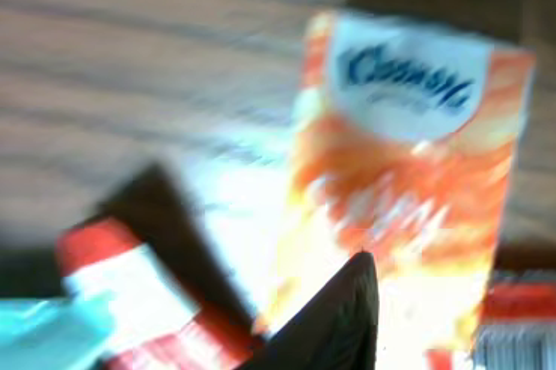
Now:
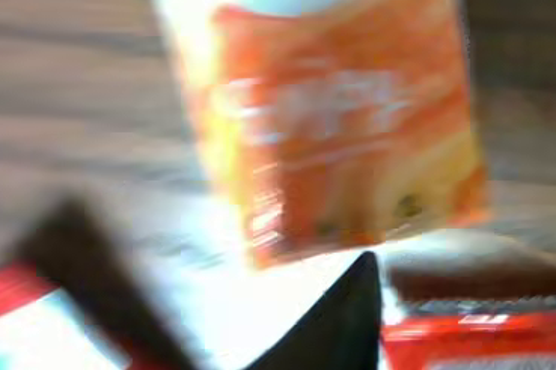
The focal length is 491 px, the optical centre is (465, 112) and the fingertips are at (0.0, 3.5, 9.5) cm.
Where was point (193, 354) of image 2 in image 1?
[247, 307]
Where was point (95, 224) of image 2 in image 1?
[171, 188]
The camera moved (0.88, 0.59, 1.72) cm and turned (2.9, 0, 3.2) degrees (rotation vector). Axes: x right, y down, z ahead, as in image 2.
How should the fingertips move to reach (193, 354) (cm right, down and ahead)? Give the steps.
In image 1: (247, 307)
Lens distortion: small
With the camera's turn undone = (247, 307) rotated by (-2.9, 0, -3.2) degrees = (254, 349)
Disparity in x = 254 - 193 = 61 px
Pixels from centre = 254 - 465 = -211 px
Depth = (focal length * move right - pixels from centre * move ahead) / disparity = (491 * 0.88 - (-211) * 1.72) / 61 = (432.08 - (-362.92)) / 61 = 795 / 61 = 13.0 cm
Right of the camera = (x - centre x) * depth / focal length = (193 - 465) * 13.0 / 491 = -7.2 cm
Down from the camera = (y - centre y) * depth / focal length = (354 - 112) * 13.0 / 491 = 6.4 cm
From the fingertips = (right, down, depth) - fingertips = (-7.2, 6.4, 13.0) - (0.0, 3.5, 9.5) = (-7.2, 2.9, 3.5) cm
If I closed now, would that point be between the fingertips? no
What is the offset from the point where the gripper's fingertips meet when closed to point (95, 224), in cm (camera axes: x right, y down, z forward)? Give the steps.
In image 1: (171, 188)
Lens distortion: small
With the camera's turn undone = (171, 188) rotated by (-2.9, 0, -3.2) degrees = (173, 230)
Disparity in x = 173 - 95 = 78 px
Pixels from centre = 173 - 465 = -292 px
Depth = (focal length * move right - pixels from centre * move ahead) / disparity = (491 * 0.88 - (-292) * 1.72) / 78 = (432.08 - (-502.24)) / 78 = 934.32 / 78 = 12.0 cm
Right of the camera ≈ -9.2 cm
Down from the camera ≈ 2.8 cm
From the fingertips = (right, down, depth) - fingertips = (-9.2, 2.8, 12.0) - (0.0, 3.5, 9.5) = (-9.2, -0.7, 2.5) cm
If I closed now, would that point be between the fingertips? no
